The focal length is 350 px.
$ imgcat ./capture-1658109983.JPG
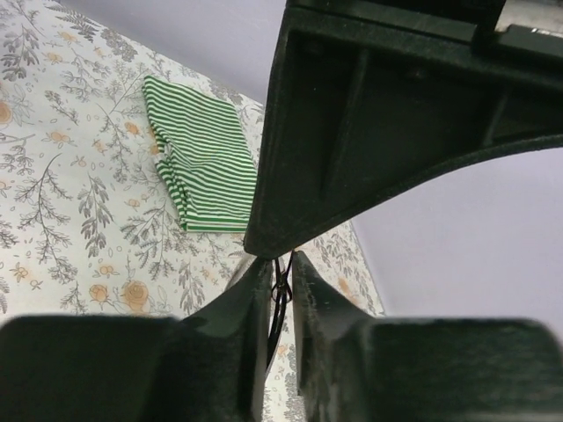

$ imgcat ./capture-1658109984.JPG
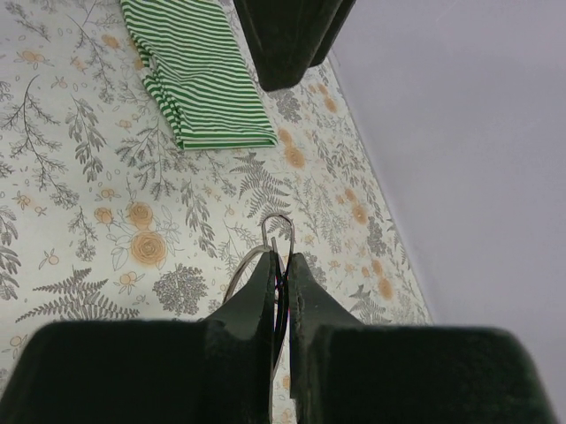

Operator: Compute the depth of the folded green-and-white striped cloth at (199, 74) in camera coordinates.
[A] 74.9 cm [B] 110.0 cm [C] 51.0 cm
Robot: C
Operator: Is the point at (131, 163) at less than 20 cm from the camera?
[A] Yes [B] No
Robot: B
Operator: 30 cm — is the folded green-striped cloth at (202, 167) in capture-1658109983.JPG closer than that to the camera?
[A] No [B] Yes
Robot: A
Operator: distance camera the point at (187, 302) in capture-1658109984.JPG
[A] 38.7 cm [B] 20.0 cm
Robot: A
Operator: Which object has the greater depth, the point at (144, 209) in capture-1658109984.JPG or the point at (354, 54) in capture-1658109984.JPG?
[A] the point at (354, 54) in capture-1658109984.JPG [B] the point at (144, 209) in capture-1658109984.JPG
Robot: A
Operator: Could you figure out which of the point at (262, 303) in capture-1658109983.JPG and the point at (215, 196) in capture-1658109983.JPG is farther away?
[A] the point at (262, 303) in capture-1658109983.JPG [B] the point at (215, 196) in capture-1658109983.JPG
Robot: B
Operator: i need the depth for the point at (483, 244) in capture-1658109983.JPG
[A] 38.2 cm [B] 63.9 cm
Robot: B
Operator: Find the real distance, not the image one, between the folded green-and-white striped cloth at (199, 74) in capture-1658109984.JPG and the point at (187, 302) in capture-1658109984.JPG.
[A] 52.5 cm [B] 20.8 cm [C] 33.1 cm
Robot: C
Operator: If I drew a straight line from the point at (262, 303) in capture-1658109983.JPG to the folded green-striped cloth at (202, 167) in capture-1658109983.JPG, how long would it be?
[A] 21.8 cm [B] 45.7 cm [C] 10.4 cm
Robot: B
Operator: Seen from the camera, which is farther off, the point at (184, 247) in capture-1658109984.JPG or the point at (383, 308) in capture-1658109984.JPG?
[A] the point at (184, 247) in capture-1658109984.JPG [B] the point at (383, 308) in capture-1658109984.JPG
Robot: B
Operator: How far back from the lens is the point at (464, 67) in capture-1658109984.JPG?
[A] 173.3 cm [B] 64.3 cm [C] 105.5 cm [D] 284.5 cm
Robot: B
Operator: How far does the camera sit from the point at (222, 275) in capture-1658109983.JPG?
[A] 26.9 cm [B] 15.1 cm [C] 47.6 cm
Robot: C
